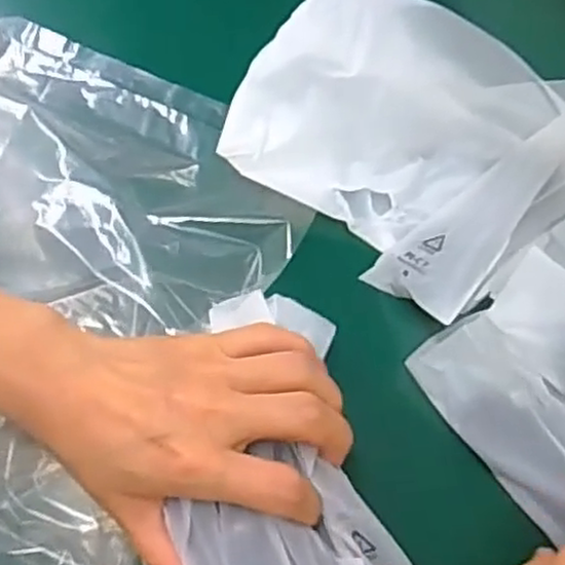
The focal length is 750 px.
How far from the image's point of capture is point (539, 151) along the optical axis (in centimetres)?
41.5

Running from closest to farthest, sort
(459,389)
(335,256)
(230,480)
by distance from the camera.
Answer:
(230,480) < (459,389) < (335,256)

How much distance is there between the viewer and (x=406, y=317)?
1.311 ft

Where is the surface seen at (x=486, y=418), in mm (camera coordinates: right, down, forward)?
(95, 64, 364)

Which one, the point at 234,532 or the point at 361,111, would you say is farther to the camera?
the point at 361,111

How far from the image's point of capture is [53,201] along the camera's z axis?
376mm

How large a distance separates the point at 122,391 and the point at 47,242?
0.339 feet

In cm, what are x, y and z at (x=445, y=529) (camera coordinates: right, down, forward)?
(7.7, 11.7, 36.7)

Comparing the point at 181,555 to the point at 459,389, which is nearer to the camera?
the point at 181,555

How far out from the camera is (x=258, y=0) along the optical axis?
569 mm

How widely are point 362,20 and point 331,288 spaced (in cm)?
15.0

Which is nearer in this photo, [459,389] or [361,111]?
[459,389]

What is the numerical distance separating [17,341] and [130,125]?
0.537 ft

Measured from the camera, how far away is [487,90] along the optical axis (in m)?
0.433

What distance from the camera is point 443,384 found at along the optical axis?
1.204ft

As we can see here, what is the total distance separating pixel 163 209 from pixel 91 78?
0.105 meters

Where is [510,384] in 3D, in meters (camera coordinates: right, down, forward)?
(0.105, 0.047, 0.360)

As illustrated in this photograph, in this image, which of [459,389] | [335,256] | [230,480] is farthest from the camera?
[335,256]

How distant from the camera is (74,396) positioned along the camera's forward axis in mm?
308

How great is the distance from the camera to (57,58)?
1.428 feet

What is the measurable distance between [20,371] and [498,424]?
21.9cm

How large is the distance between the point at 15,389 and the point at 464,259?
0.720ft

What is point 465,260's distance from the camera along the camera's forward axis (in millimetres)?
376
